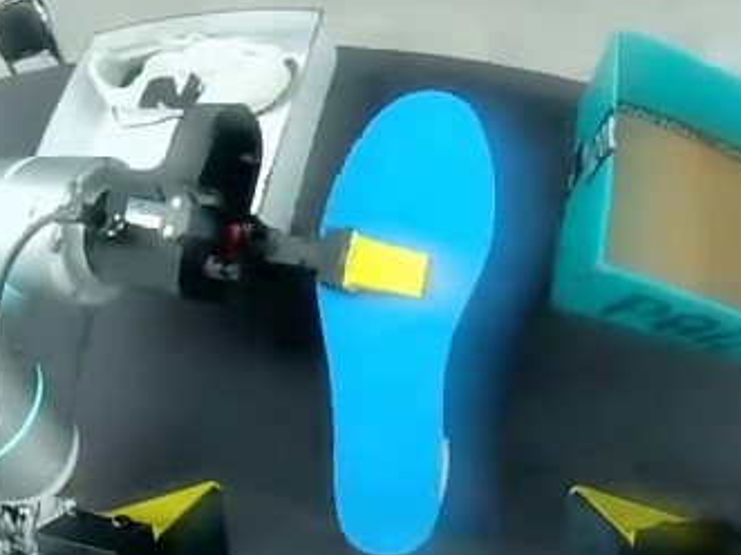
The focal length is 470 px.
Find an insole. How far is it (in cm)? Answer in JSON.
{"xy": [413, 184], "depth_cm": 24.2}
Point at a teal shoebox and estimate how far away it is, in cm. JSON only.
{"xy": [721, 215], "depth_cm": 50.4}
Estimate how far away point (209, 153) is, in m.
0.219
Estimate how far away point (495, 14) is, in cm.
141.9
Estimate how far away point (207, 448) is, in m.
0.507
